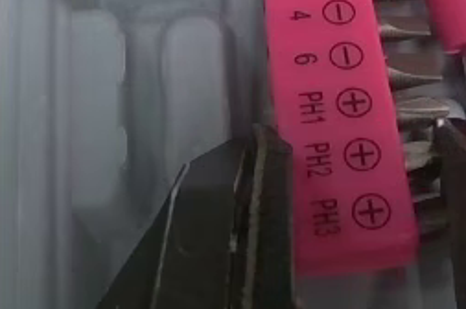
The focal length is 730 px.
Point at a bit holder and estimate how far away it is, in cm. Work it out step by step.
Position in the image: (336, 76)
Edges: (274, 121), (395, 103)
Size in pixels = √((395 - 274)² + (121 - 103)²) = 122 px
Actual size ≈ 1.7 cm
Depth = focal length · actual size / size in pixels = 730 · 1.7 / 122 = 10.2 cm
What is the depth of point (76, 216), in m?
0.101
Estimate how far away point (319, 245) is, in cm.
9.3
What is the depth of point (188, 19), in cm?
11.3
